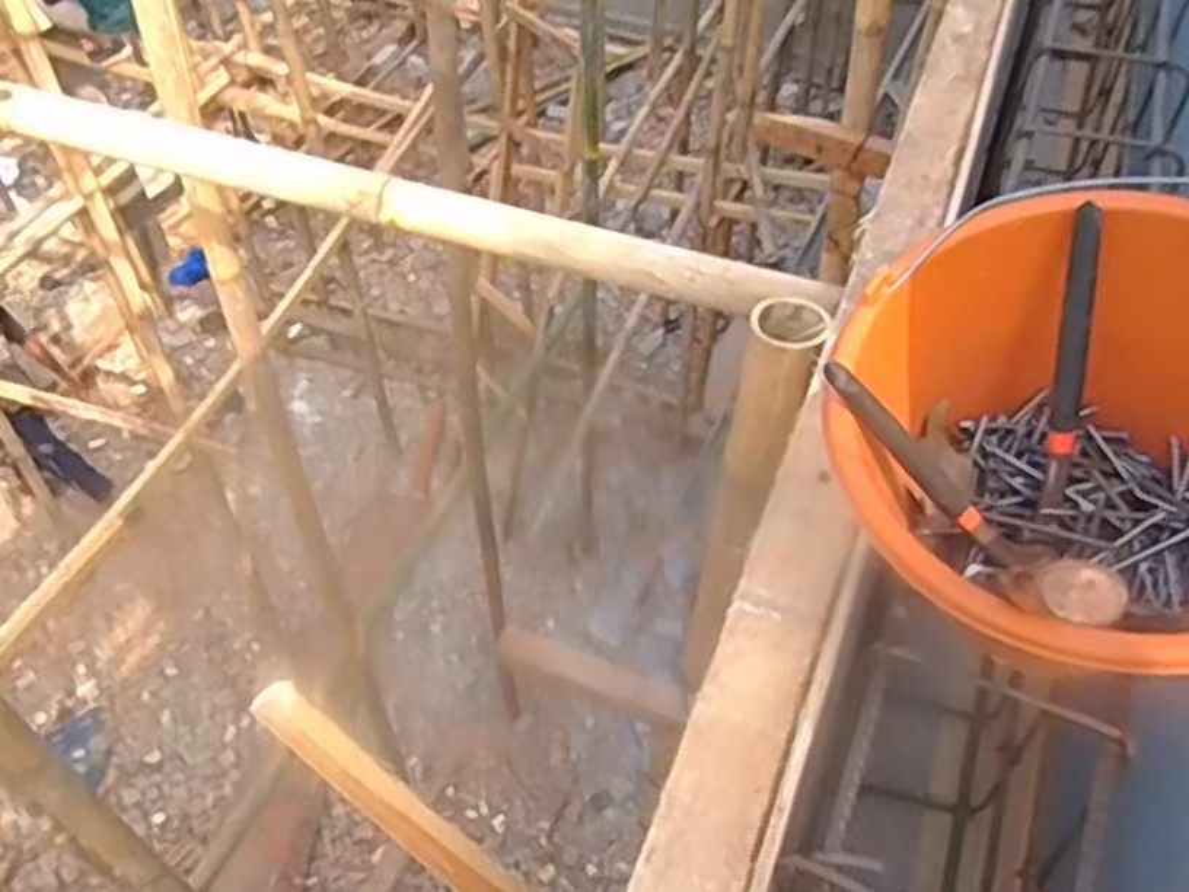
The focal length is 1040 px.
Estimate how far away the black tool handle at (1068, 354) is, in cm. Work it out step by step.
Opposite edges: (1091, 201), (1053, 508)
True span ≈ 16.3 cm
Span in pixels = √((1091 − 1053)² + (508 − 201)²) = 309 px
Distance from the camera = focal length × true span / span in pixels = 1040 × 16.3 / 309 = 54.9 cm
